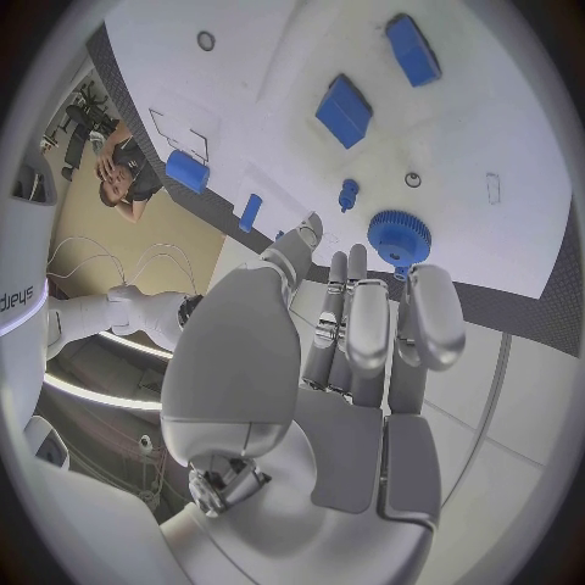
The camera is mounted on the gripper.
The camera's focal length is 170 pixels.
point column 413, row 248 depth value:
12.0 cm
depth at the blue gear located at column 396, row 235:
12.2 cm
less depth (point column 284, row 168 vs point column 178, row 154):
Point column 284, row 168
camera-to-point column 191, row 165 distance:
17.0 cm
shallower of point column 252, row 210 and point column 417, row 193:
Point column 417, row 193
